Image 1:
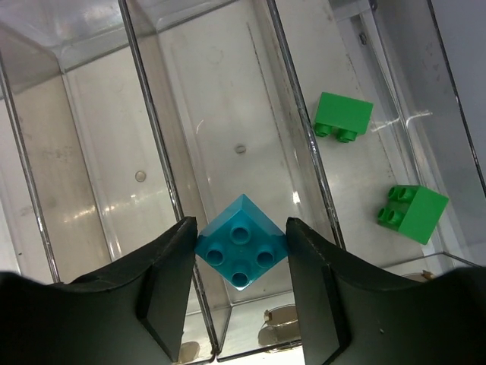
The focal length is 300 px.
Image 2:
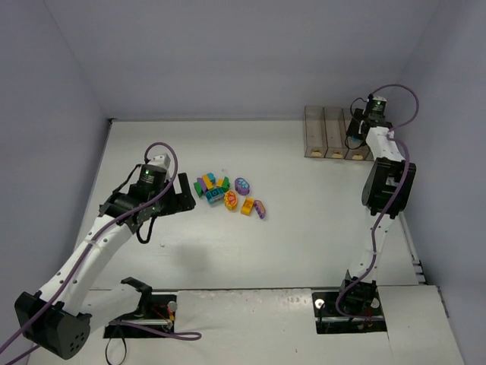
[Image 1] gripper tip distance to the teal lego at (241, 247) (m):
0.015
